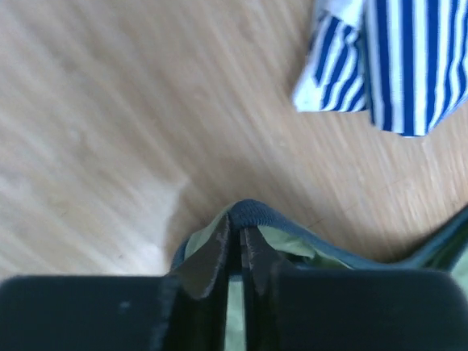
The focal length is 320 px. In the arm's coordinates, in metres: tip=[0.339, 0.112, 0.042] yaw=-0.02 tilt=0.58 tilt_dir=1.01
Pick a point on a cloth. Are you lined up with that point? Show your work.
Cloth: at (425, 52)
Where the gripper would land: (236, 220)
Gap right in the image ≈ 0.082 m
Gap up in the image ≈ 0.076 m
Image right, in the arm's axes = (cos(yaw), sin(yaw)) = (cos(-0.02), sin(-0.02)) = (1.000, -0.020)
Image up, in the arm's axes = (-sin(yaw), cos(yaw)) = (0.020, 1.000)
Move = gap right × image right + gap up × image up = 0.082 × (1.000, -0.020) + 0.076 × (0.020, 1.000) = (0.084, 0.074) m
Target = tip + move = (0.339, 0.112) + (0.084, 0.074) = (0.423, 0.186) m
Length of the move = √(0.084² + 0.074²) = 0.112 m
Lined up (within 0.02 m)? 0.112 ≥ 0.02, so no
